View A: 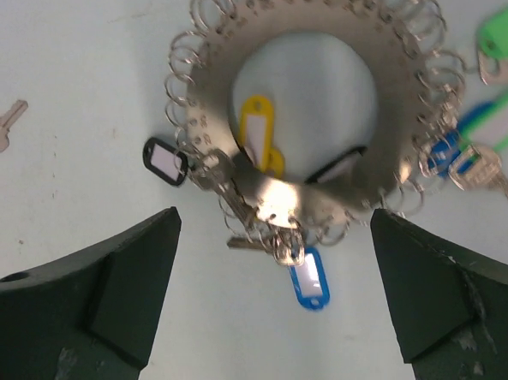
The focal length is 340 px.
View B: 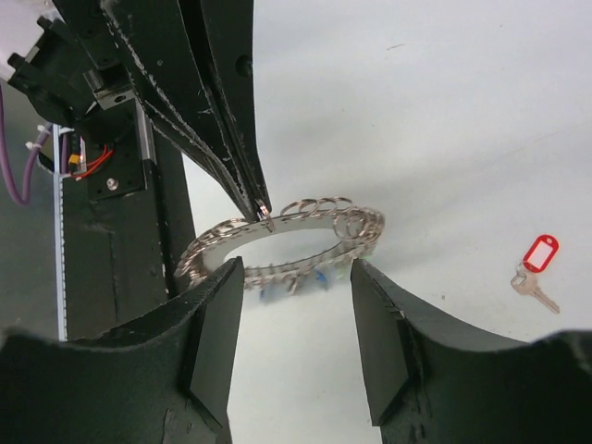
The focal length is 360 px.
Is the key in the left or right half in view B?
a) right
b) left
a
